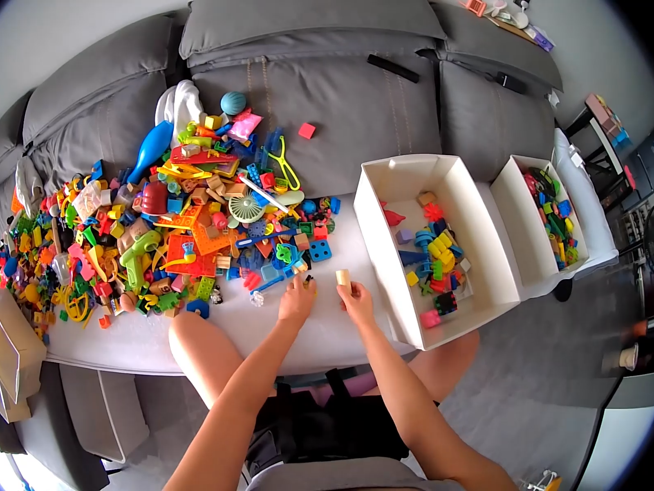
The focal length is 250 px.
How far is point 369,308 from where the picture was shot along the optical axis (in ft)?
1.745

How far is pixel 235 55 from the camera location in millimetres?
499

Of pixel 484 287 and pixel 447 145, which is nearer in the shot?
pixel 484 287

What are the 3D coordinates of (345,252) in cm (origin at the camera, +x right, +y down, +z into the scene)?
(4.8, 1.8, 64.9)

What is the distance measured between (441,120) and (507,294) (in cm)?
59.6

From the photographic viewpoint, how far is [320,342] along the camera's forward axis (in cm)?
58.2

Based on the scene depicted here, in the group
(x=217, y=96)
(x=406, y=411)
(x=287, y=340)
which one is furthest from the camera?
(x=217, y=96)

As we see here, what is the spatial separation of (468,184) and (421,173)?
0.131 metres

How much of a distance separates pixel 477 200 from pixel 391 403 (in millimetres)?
500

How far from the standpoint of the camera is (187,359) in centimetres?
44.4

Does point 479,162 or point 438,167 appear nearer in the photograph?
point 438,167

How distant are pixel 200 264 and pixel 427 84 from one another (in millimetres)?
828

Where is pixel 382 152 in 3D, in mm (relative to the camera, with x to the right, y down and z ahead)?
(148, -241, 615)

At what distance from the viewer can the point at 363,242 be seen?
662 mm

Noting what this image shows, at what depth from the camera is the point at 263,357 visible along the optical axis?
1.256 feet

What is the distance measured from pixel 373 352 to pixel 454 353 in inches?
7.43

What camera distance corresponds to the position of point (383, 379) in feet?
1.405

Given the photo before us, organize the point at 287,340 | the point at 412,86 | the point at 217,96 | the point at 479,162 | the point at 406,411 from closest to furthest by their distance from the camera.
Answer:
1. the point at 406,411
2. the point at 287,340
3. the point at 217,96
4. the point at 412,86
5. the point at 479,162

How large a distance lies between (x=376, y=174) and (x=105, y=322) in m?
0.857

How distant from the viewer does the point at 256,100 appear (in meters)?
0.533

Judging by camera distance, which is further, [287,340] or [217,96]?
[217,96]

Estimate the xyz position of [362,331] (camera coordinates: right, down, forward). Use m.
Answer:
(0.076, 0.178, 0.500)

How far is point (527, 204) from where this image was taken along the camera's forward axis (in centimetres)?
58.9
